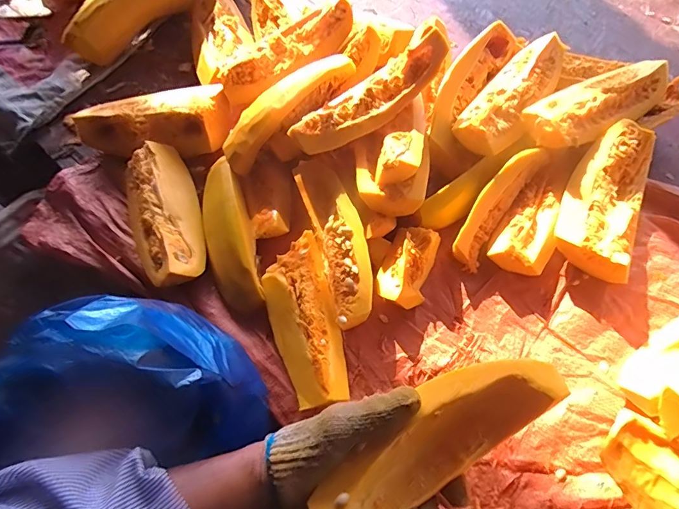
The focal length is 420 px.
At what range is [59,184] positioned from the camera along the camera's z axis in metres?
0.578

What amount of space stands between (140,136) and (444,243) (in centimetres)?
41.8

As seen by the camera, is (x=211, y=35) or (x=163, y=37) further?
(x=163, y=37)

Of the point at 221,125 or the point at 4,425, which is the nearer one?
the point at 4,425

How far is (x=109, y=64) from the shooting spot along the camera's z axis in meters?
0.703

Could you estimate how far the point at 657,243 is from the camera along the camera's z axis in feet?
1.452

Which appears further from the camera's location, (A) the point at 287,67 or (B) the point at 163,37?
(B) the point at 163,37

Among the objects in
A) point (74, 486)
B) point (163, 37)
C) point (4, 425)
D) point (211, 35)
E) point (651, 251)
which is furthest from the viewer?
point (163, 37)

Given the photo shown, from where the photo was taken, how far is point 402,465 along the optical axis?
1.068 feet

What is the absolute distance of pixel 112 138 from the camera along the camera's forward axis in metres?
0.593

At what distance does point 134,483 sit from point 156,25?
702 mm

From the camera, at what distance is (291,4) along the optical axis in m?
0.736

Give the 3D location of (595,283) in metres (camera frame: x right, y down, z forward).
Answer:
(0.274, 0.031, 0.436)

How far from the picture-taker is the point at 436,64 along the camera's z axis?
458 mm

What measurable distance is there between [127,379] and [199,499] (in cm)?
10.3

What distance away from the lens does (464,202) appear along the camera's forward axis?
0.471 meters

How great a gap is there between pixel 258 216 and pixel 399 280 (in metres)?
0.187

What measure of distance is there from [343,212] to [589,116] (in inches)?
11.57

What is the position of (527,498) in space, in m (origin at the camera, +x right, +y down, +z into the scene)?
(0.166, 0.215, 0.363)

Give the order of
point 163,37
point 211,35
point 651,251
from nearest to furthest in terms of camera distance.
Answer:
point 651,251 → point 211,35 → point 163,37

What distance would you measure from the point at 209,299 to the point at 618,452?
16.47 inches

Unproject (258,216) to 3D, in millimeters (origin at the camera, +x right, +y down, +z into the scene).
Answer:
(-95, -44, 510)

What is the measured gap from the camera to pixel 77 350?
12.72 inches
